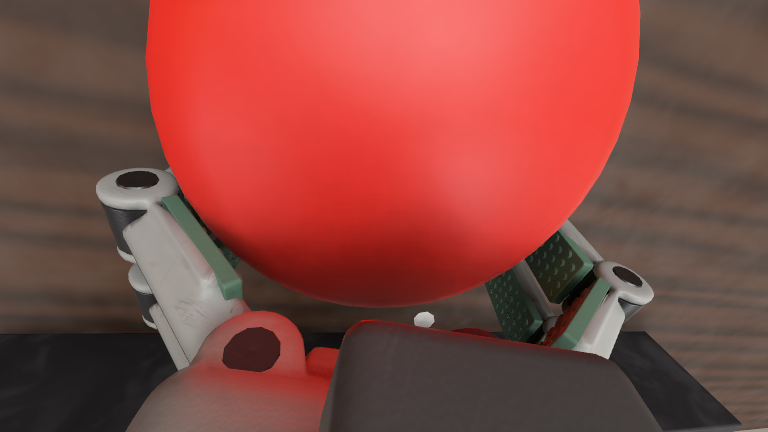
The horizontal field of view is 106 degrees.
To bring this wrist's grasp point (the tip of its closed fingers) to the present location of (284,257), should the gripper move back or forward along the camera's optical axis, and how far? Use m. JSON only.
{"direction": "back", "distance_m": 0.069}

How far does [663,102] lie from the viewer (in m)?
0.178

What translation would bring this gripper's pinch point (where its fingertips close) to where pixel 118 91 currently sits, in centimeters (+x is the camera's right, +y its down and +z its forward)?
(-12.4, -5.5, 0.0)

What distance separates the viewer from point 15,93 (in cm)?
13.1

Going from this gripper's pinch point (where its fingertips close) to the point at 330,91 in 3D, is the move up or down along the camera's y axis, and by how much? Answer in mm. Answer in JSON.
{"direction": "up", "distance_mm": 19}

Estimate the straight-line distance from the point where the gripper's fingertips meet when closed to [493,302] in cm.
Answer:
6.6

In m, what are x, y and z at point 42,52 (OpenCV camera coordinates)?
(-0.145, -0.069, 0.125)

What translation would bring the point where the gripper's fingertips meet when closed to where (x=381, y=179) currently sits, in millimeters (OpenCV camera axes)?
(-2, -5, -76)

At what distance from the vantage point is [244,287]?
8.10 inches

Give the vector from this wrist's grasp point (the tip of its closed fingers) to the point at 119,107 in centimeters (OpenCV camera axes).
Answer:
(-12.7, -4.9, 0.4)

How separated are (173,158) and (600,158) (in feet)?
0.301

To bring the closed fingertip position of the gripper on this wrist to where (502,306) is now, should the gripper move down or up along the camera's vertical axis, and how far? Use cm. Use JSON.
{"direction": "down", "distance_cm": 4.3}

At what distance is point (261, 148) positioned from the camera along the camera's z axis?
54mm

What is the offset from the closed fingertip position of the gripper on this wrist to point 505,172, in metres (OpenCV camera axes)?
(0.025, -0.007, -0.072)

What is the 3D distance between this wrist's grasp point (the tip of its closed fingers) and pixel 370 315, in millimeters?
133

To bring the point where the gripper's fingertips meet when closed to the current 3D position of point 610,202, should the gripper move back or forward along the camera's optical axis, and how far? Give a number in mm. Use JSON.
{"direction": "forward", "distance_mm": 76}

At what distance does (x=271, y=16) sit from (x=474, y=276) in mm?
71

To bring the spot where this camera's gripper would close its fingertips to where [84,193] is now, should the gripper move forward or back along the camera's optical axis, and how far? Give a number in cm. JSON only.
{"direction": "forward", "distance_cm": 2.2}

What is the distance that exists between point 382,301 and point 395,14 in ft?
0.209

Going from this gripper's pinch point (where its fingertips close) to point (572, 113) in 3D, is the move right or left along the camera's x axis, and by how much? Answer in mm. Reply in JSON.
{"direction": "right", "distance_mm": 36}
